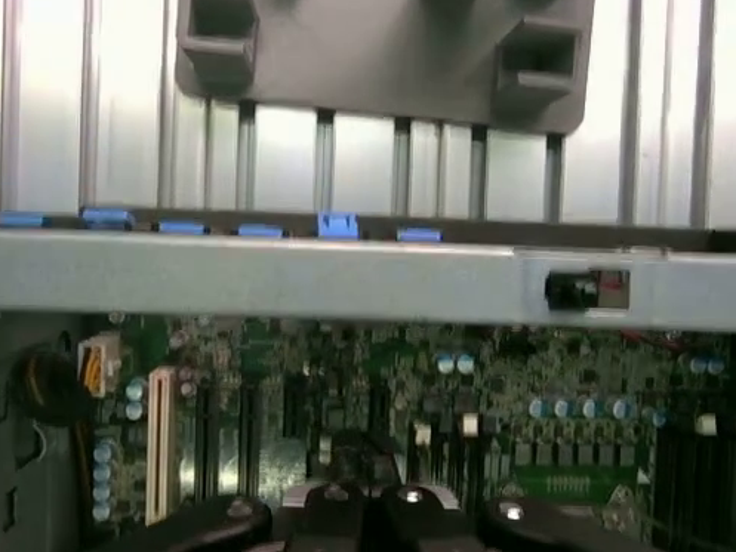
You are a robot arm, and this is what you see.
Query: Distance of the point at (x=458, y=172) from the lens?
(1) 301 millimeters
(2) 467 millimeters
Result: 1
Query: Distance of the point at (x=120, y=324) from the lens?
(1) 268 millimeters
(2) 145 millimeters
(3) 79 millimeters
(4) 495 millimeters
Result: 1
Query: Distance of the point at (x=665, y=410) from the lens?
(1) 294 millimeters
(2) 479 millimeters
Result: 1
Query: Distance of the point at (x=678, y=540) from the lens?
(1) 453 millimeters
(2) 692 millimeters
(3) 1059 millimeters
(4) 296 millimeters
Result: 4
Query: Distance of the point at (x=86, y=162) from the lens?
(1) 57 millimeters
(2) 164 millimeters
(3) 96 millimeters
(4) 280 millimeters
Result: 4
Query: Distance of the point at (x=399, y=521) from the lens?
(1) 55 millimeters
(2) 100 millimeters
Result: 2
